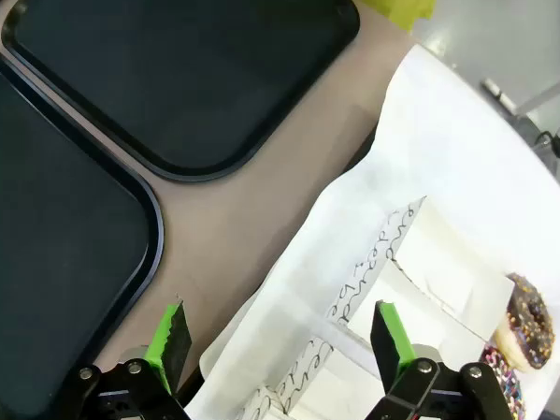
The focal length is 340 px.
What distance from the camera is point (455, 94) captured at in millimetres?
194

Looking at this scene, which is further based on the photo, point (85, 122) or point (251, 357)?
point (85, 122)

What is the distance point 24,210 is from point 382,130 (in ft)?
0.73

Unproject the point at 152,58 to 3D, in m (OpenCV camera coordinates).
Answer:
(-0.082, -0.099, 0.197)

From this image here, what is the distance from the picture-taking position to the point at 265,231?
18.9cm

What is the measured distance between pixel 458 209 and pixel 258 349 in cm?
14.5

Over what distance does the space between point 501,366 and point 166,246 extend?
9.26 inches

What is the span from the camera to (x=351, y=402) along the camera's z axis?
5.74 inches

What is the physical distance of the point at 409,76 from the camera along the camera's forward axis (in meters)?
0.19

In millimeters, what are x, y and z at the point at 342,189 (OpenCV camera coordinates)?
(32, -11, 172)

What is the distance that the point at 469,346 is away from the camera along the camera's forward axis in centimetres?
16.4

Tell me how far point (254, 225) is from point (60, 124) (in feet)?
0.47

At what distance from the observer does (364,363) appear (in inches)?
5.89

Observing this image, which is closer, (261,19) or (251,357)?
(251,357)

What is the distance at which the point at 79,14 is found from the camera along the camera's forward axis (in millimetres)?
196

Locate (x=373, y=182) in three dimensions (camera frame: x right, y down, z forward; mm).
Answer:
(50, -15, 178)

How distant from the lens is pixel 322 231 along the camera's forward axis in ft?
0.55

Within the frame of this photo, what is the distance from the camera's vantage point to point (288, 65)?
0.676 ft

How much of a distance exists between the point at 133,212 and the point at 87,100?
0.08 metres

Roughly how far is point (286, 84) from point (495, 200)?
15.8cm
